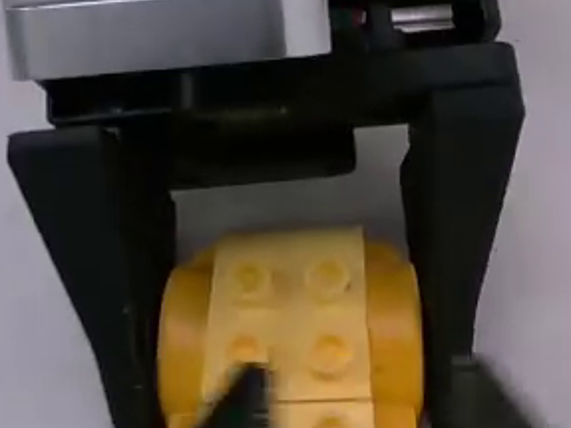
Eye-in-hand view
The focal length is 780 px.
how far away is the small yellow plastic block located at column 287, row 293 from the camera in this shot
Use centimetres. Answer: about 15.8 cm
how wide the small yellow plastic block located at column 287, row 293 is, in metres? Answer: about 0.031 m
